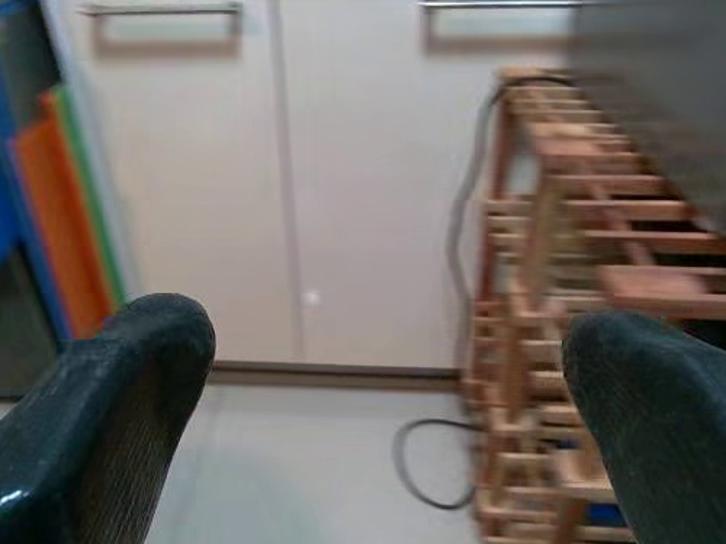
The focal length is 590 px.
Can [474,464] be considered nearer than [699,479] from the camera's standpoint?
No

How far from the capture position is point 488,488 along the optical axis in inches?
34.30

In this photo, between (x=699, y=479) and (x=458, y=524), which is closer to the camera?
(x=699, y=479)

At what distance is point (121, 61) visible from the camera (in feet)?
2.56

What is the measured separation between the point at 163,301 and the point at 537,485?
0.79 metres

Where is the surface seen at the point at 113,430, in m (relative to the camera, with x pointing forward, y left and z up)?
(0.067, 0.029, -0.018)

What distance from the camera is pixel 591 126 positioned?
58.8 cm

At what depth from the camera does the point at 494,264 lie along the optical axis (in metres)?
0.90

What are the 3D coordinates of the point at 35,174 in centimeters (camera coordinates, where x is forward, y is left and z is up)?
(78.1, 44.5, 13.2)

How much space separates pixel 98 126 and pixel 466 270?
594 millimetres

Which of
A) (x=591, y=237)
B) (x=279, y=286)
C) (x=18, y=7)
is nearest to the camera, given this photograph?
(x=591, y=237)

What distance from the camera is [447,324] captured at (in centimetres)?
100.9

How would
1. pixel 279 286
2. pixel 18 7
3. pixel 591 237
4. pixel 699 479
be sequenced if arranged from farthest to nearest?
1. pixel 279 286
2. pixel 18 7
3. pixel 591 237
4. pixel 699 479

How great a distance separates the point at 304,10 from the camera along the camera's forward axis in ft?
2.43

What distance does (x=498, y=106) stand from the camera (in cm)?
78.6

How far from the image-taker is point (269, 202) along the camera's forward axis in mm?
891

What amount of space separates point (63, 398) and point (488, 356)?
929 millimetres

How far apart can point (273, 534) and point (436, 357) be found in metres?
0.40

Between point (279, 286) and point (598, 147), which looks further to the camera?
point (279, 286)

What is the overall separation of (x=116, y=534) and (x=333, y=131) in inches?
31.21

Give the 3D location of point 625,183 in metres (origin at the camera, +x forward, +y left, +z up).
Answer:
(0.488, -0.212, 0.072)

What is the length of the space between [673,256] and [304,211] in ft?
1.90

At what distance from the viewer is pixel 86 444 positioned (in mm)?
61
